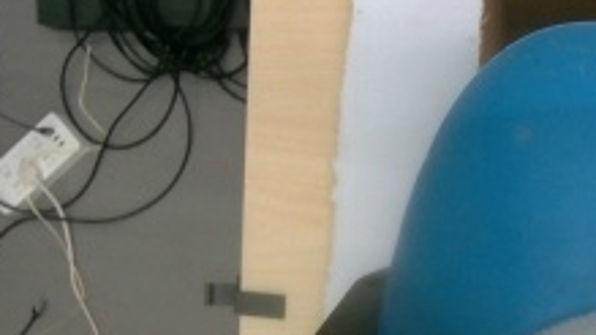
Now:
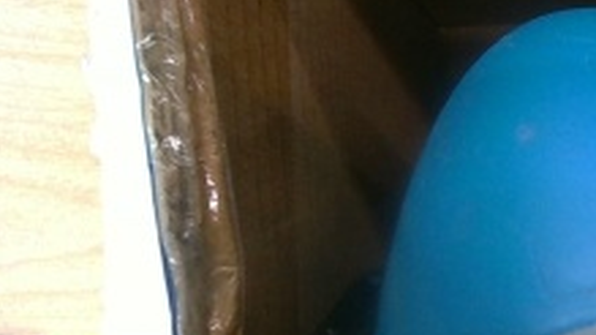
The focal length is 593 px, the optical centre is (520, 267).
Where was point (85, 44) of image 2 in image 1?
[328, 147]
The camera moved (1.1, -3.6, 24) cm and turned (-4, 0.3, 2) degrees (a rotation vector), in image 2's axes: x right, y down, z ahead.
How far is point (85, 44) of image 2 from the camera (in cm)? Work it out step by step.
Same point in image 1: (328, 147)
Lens distortion: small
Without the rotation = (328, 147) rotated by (4, -0.3, -2) degrees = (316, 110)
Disparity in x = 316 - 85 = 231 px
Pixels from centre = 316 - 520 = -204 px
Depth = (focal length * move right - pixels from centre * move ahead) / disparity = (593 * 1.1 - (-204) * 24) / 231 = (652.3 - (-4896)) / 231 = 5548.3 / 231 = 24.0 cm
